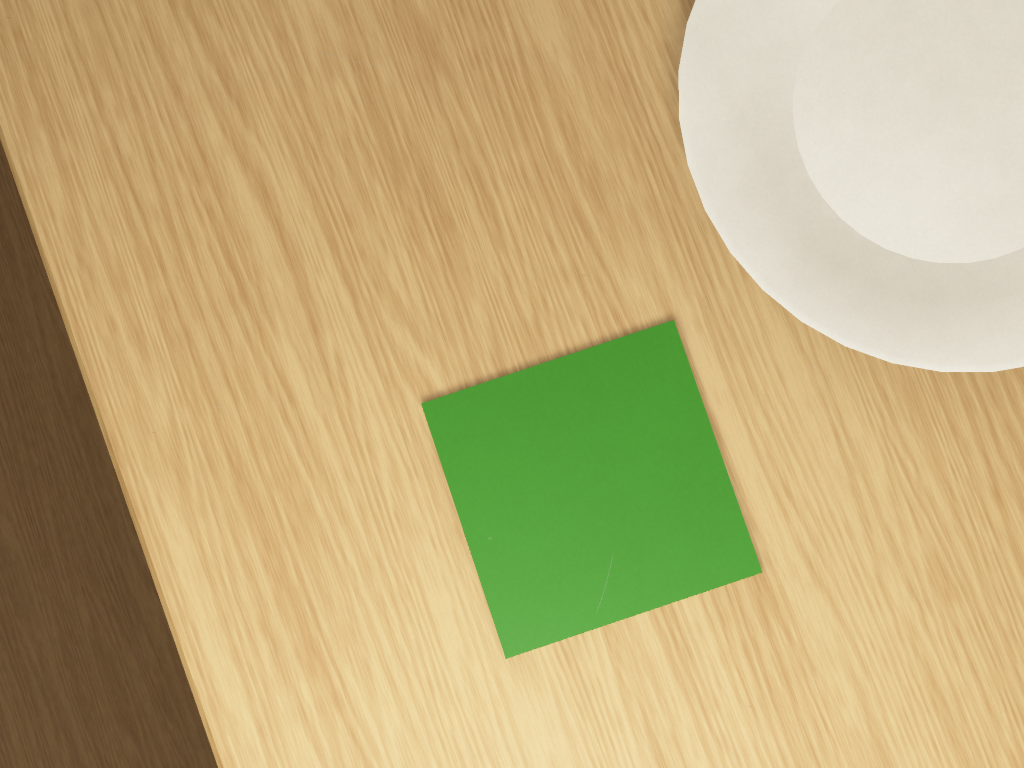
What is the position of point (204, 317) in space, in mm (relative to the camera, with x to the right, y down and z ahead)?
(-109, -24, 828)

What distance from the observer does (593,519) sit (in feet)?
2.668

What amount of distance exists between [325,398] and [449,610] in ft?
0.285

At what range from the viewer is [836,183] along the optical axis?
83.0 cm

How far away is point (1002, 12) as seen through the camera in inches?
33.04

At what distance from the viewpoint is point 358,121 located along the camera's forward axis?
2.750 feet

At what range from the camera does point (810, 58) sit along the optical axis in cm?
83.7

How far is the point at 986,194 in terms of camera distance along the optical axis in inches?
32.63

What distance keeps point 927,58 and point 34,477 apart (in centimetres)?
80.1

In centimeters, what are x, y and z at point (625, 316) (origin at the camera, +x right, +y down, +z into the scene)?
(4.0, -2.4, 82.7)

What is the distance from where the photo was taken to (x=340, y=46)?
2.765 ft

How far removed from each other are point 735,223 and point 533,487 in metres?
0.116

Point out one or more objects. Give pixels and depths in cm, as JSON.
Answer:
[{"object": "tile", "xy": [590, 489], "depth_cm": 81.5}]

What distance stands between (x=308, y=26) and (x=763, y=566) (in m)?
0.254

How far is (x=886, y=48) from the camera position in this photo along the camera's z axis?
837 millimetres
